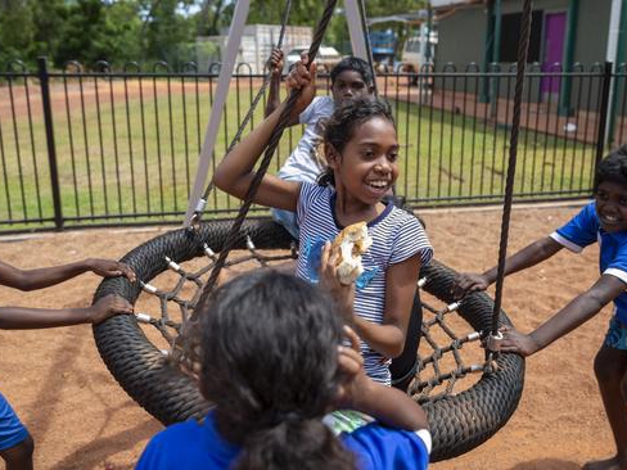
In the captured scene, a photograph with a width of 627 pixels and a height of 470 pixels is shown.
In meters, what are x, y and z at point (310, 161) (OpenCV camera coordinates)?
(-0.01, -0.35, 3.21)

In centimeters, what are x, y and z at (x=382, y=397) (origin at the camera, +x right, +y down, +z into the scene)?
(12, 29, 119)

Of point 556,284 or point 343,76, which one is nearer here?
point 343,76

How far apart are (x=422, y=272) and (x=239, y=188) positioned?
1230 mm

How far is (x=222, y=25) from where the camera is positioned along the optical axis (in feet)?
166

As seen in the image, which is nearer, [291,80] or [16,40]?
[291,80]

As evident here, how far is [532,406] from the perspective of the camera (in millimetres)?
3231

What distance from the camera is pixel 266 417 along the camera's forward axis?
3.15 ft

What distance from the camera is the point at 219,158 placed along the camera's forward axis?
30.4 feet

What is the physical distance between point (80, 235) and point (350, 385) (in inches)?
208

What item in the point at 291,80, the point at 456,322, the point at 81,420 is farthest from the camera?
the point at 456,322

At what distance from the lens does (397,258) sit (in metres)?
1.70

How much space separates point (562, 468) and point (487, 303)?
0.83 metres

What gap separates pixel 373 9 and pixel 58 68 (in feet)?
77.8

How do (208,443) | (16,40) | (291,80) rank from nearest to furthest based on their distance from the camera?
1. (208,443)
2. (291,80)
3. (16,40)

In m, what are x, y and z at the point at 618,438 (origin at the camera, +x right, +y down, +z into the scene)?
(1.23, 0.82, 2.68)

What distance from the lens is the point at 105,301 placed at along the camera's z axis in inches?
83.2

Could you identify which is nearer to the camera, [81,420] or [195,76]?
[81,420]

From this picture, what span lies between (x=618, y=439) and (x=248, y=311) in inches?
89.5

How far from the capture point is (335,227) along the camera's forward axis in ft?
6.15

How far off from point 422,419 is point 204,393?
439mm

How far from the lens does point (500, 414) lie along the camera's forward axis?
1797 millimetres

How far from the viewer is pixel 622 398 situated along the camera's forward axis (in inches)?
103
